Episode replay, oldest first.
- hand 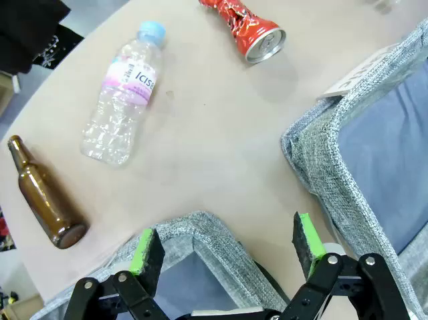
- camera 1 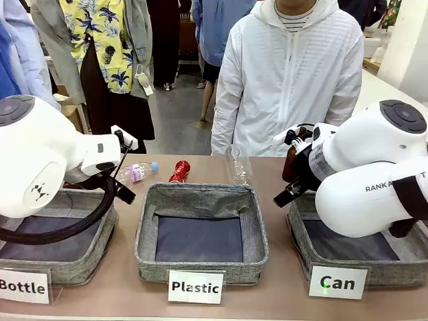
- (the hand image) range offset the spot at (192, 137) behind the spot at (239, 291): 0.04 m
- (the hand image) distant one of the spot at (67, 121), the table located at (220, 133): the spot at (67, 121)
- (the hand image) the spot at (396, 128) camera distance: 0.22 m
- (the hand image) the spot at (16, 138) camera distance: 0.28 m
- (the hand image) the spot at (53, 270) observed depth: 0.28 m
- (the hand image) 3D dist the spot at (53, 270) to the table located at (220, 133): 0.32 m
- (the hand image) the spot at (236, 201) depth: 0.25 m
